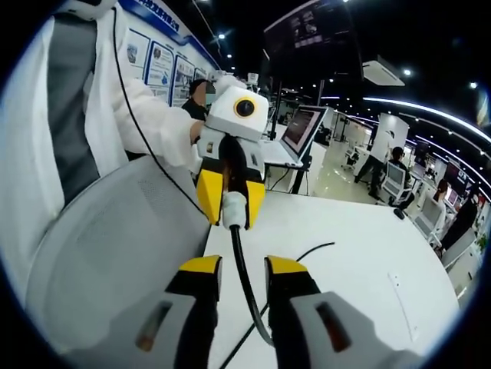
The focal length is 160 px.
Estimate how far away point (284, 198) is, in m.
0.64
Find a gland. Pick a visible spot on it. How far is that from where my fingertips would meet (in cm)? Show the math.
Where the fingertips would meet: at (250, 258), depth ≈ 12.5 cm
Gland: at (234, 211), depth ≈ 13.6 cm
Ahead = object depth - fingertip depth = 13.6 - 12.5 = 1.1 cm
Right of the fingertips ≈ -1.3 cm
Down from the fingertips ≈ -3.9 cm
Distance = √(ahead² + right² + down²) = √(1.1² + (-1.3)² + (-3.9)²) = 4.3 cm
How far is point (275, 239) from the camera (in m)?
0.43
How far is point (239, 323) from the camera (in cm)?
21.5
